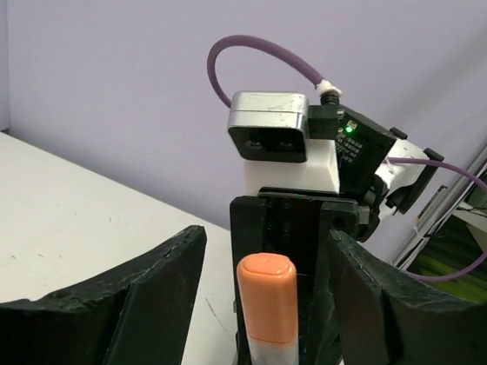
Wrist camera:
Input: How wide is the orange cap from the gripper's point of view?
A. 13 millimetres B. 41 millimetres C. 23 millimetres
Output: C. 23 millimetres
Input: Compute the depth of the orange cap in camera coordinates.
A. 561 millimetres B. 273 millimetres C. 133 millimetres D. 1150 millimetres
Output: C. 133 millimetres
